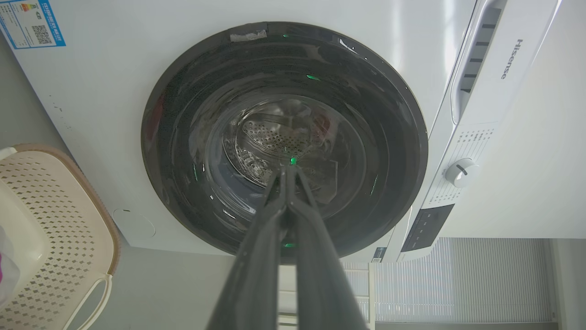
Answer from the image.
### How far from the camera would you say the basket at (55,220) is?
40.1cm

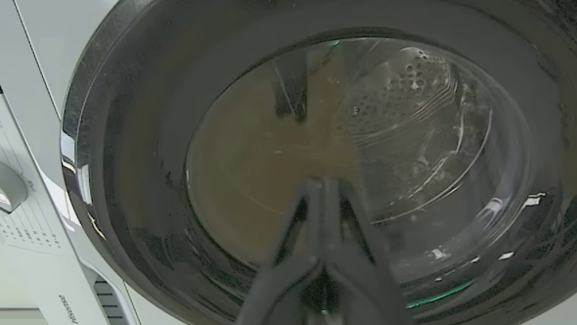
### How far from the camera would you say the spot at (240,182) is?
46.2cm

